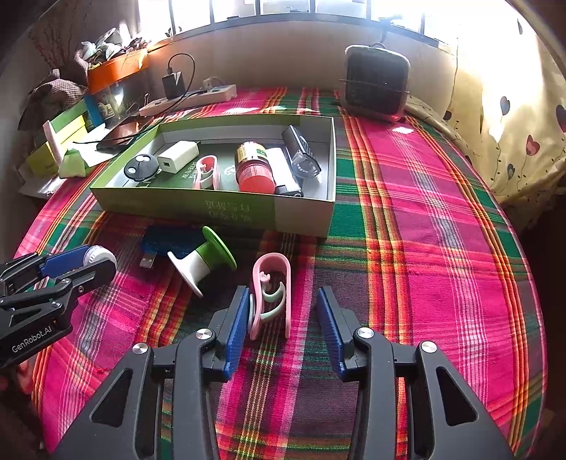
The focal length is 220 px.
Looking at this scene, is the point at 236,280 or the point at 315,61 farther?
the point at 315,61

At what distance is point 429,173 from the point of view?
0.211 metres

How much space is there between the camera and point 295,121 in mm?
224

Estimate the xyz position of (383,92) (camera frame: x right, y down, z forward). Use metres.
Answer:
(0.165, -0.235, 0.266)

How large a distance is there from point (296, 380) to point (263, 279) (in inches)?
2.35

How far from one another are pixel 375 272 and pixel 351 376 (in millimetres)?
85

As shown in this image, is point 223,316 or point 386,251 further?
point 386,251

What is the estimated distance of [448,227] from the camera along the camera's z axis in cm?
15.7

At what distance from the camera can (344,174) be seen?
0.203 m

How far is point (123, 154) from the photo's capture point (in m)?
0.198

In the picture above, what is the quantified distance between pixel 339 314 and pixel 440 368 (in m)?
0.051

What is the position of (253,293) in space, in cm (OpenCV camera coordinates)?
(-1.7, 3.4, 12.8)

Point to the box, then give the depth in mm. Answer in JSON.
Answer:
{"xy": [247, 212], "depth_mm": 147}

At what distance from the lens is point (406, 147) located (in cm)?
25.1

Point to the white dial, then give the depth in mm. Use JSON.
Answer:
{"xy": [97, 255], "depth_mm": 116}

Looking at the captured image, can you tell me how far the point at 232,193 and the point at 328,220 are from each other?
6.5 centimetres

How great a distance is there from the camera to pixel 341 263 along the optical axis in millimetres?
140

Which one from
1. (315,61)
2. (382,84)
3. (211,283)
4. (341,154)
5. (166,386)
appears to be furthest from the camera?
(315,61)

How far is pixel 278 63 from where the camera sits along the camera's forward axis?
429 millimetres
